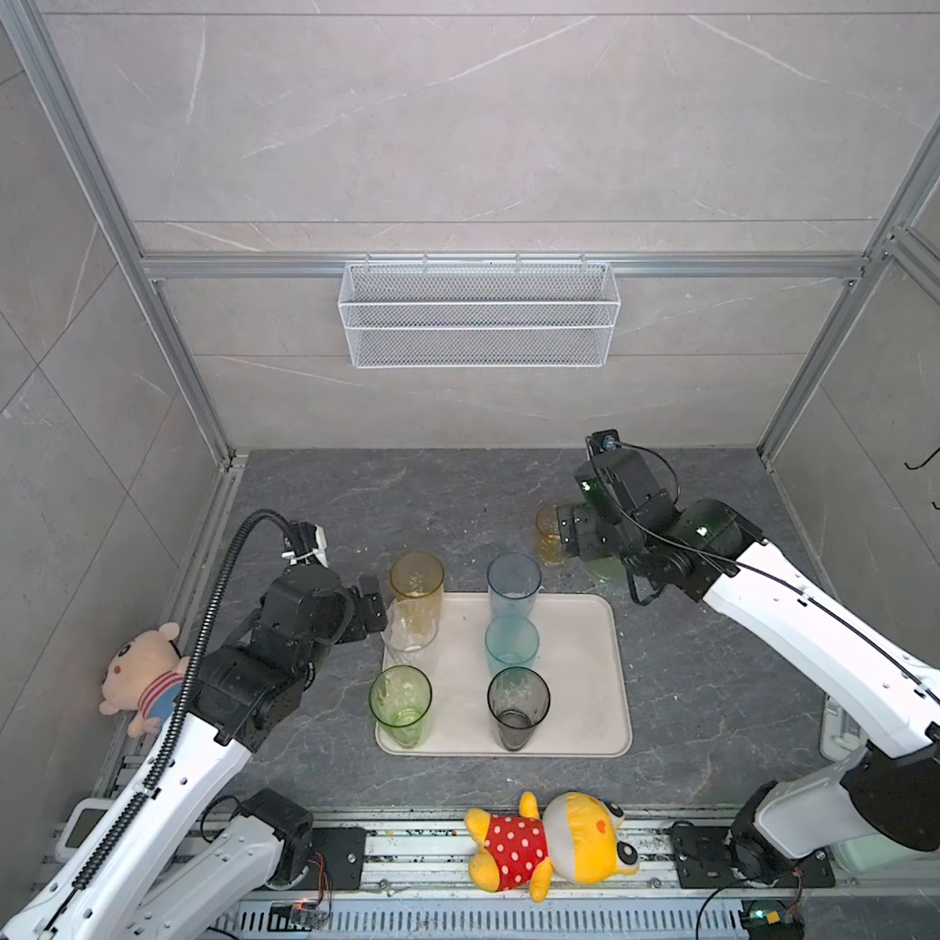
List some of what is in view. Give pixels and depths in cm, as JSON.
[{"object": "tall amber plastic cup", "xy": [417, 597], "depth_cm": 85.2}, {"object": "tall green plastic cup", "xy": [400, 706], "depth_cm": 85.2}, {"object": "dark grey plastic cup", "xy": [519, 698], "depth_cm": 71.6}, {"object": "teal plastic cup", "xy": [504, 647], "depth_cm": 91.6}, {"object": "yellow bear plush toy", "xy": [580, 838], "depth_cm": 69.1}, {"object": "white wire mesh basket", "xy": [391, 319], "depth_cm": 90.6}]
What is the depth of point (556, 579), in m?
1.036
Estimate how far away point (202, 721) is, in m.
0.470
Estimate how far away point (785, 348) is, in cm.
108.7
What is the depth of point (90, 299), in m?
0.845
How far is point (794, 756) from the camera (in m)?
0.840
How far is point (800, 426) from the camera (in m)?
1.184
